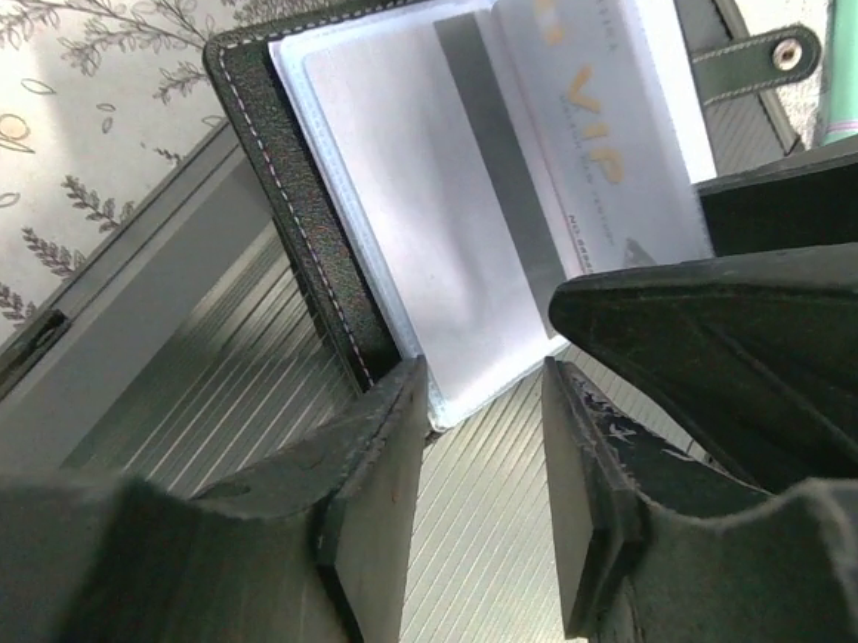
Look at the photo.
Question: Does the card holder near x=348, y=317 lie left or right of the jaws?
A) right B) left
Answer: B) left

